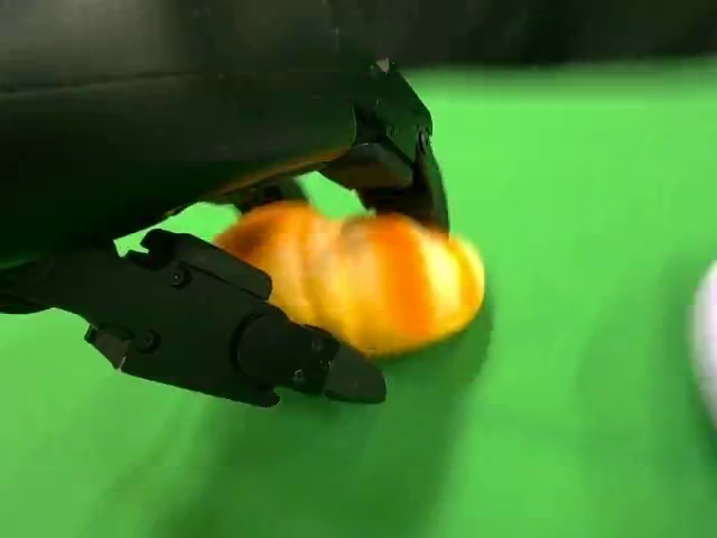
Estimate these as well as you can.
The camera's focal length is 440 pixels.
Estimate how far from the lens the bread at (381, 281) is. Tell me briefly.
Relative to the camera, the bread at (381, 281) sits at a depth of 138 millimetres.
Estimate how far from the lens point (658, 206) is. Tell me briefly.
Relative to the camera, point (658, 206) sits at a depth of 222 millimetres.
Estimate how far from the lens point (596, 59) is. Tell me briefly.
Relative to the camera, point (596, 59) sits at a depth of 651 millimetres.
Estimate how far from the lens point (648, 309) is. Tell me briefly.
Relative to the camera, point (648, 309) sits at a depth of 167 millimetres.
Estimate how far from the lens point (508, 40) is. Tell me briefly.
Relative to the camera, point (508, 40) sits at a depth of 660 millimetres.
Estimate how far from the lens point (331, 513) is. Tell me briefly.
Relative to the camera, point (331, 513) sits at a depth of 126 millimetres.
